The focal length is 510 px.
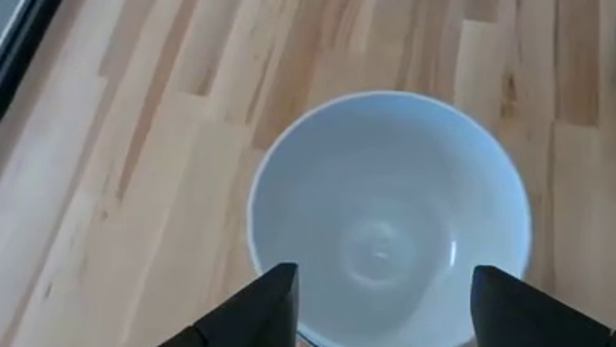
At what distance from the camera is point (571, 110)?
1.472 feet

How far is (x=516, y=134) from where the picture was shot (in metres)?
0.44

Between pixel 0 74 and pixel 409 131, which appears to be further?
pixel 0 74

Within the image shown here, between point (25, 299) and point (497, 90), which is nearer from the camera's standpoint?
point (25, 299)

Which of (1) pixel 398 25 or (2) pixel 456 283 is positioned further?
(1) pixel 398 25

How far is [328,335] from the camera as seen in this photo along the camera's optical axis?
27.8 cm

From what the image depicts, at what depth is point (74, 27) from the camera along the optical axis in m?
0.54

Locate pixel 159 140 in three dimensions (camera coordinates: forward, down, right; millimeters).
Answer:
(474, -29, -134)

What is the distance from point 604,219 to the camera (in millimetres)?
403

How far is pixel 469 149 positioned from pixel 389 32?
243 millimetres

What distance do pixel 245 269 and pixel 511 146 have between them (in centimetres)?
25.4

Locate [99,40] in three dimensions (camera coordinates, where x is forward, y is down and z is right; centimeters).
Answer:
(53.0, -13.2, -20.6)

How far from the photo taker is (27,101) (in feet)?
1.66

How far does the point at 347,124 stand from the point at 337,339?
0.12 m

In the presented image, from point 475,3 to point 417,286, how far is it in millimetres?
324

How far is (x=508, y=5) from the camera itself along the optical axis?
505 mm

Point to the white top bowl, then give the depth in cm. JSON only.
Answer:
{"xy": [391, 231], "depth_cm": 34.2}

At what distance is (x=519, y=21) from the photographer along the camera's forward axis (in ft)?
1.63
